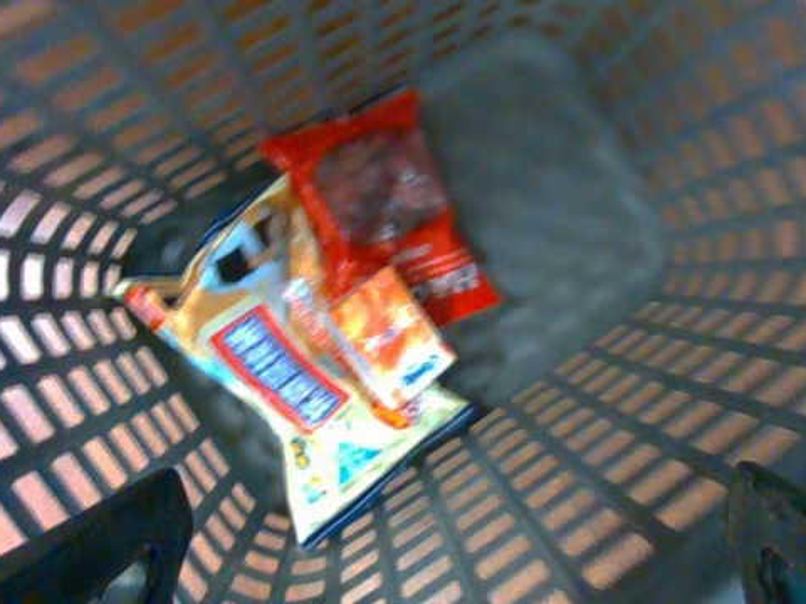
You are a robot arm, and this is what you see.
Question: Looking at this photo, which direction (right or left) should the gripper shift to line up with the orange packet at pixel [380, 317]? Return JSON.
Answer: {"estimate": "left"}

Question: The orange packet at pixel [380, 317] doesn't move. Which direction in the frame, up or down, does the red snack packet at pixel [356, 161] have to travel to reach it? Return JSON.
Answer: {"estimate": "down"}

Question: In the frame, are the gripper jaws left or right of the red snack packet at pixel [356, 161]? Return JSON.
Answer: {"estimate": "right"}

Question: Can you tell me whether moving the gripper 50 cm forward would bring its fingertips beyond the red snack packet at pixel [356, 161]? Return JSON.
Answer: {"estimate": true}

